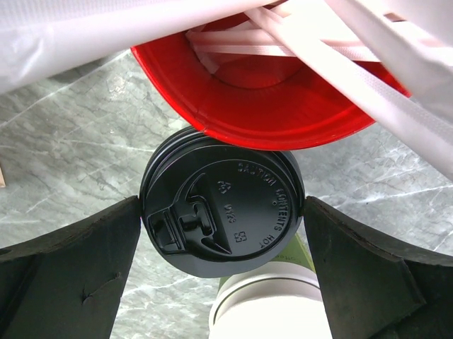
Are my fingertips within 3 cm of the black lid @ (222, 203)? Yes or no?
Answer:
yes
